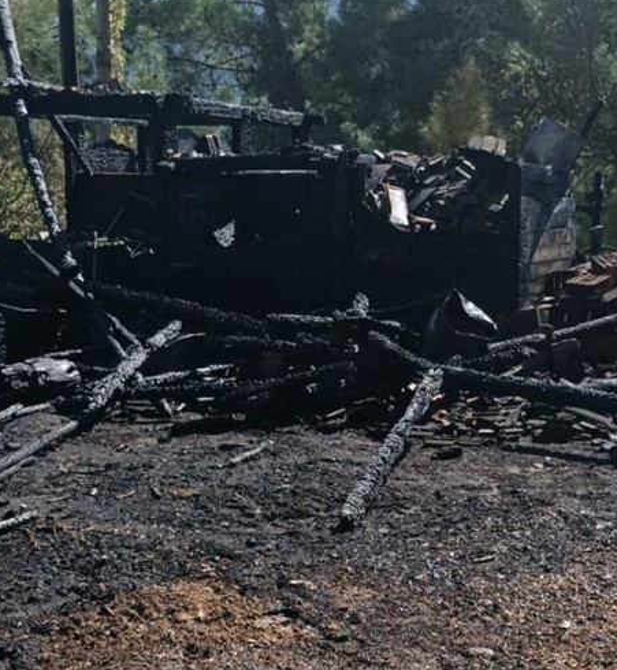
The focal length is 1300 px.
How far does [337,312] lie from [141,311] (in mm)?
1711

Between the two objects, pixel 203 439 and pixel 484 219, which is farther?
pixel 484 219

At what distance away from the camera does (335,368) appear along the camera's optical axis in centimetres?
783

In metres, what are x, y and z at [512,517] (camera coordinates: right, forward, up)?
(0.90, 5.67, -0.80)

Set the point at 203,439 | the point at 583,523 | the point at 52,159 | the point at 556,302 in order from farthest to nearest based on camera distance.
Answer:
the point at 52,159
the point at 556,302
the point at 203,439
the point at 583,523

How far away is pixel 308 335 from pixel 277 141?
18.2 meters

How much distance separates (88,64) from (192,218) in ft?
72.6

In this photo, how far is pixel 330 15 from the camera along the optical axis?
2904cm

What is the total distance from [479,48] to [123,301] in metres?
18.3

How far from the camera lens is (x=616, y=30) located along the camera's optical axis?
70.1ft

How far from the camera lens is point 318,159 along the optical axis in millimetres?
9905

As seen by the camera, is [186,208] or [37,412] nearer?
[37,412]

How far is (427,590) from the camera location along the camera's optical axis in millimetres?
4811

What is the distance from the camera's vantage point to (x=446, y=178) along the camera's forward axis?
1064 cm

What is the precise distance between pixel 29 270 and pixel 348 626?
677 cm

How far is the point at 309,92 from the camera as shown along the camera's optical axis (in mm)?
28913

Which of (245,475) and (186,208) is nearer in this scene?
(245,475)

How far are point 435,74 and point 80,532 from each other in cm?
2268

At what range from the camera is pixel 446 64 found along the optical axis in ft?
89.0

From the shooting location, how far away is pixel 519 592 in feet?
15.6

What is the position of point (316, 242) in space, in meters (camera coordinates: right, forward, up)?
(0.06, 9.86, 0.70)

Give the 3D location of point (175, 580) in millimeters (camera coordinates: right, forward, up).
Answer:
(-493, 4945, -919)

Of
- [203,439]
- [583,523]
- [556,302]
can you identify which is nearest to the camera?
[583,523]
